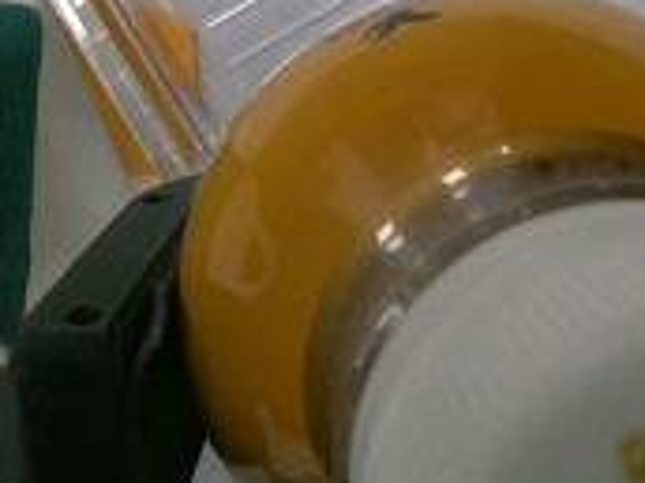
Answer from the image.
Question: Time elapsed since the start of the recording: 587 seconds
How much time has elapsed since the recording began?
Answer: A total of 587 seconds has elapsed since the recording began.

Question: Pixel [493, 95] and pixel [28, 84]: which of them is farther from the lens?
Answer: Pixel [28, 84]

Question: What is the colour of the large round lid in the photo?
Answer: White

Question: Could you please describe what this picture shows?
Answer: The picture shows a close view of a rounded, glossy amber container with a lid, beside a dark gripper part, with some clear plastic items behind it.

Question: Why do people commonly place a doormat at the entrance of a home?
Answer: People place a doormat at the entrance so that dirt and moisture can be wiped from shoes before entering.

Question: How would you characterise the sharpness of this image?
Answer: Soft and somewhat blurry

